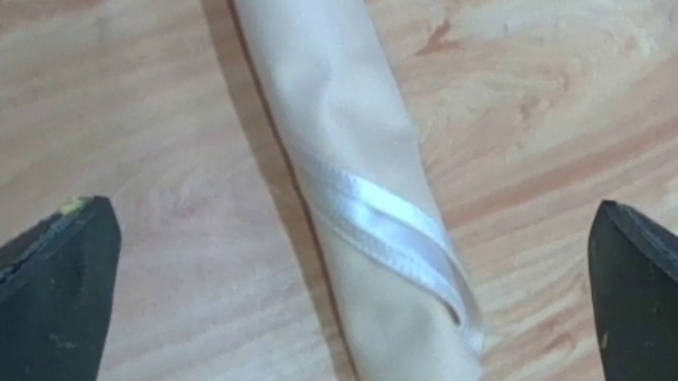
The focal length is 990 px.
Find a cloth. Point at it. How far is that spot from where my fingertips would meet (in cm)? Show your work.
Where the fingertips would meet: pixel (353, 226), depth ≈ 14.9 cm
Cloth: pixel (408, 308), depth ≈ 36.9 cm
Ahead = object depth − fingertip depth = 36.9 − 14.9 = 22.0 cm
Right of the fingertips ≈ 2.0 cm
Down from the fingertips ≈ 5.9 cm
Total distance = √(ahead² + right² + down²) = √(22.0² + 2.0² + 5.9²) = 22.9 cm
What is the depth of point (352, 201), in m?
0.367
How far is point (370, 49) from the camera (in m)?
0.388
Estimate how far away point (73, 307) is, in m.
0.123
